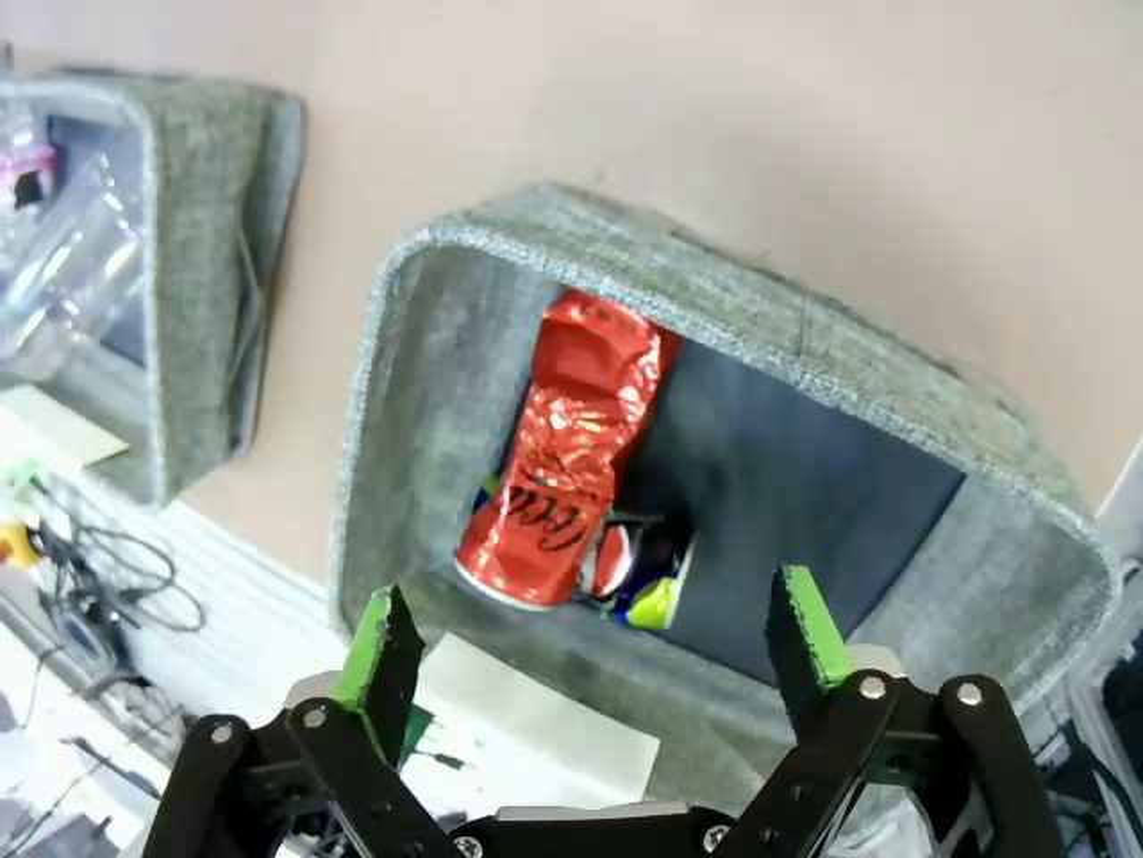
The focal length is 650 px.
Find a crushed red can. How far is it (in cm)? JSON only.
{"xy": [600, 358], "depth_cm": 23.5}
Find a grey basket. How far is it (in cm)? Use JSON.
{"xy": [1006, 588], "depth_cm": 23.6}
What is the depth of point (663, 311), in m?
0.17
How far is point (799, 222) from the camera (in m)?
0.25
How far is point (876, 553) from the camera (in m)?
0.29
